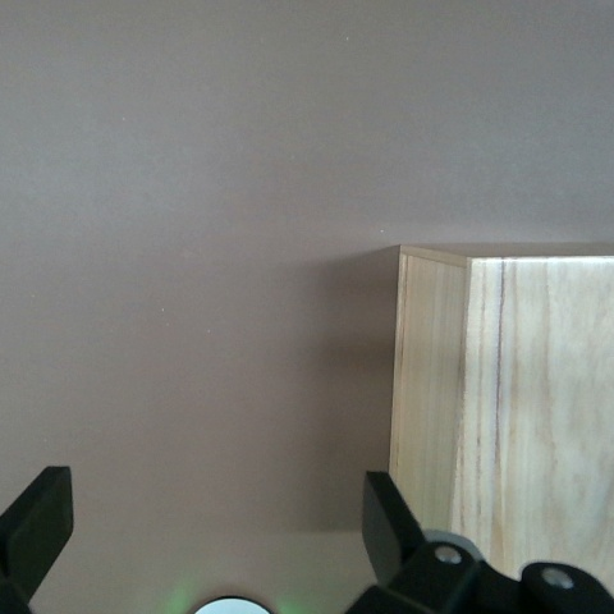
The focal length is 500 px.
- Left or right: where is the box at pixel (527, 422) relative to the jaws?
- Right for the box at pixel (527, 422).
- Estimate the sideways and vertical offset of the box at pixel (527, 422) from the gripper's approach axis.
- It's 10.6 in right and 2.6 in down.
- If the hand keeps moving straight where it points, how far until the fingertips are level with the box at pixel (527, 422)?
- 11.4 in or so.
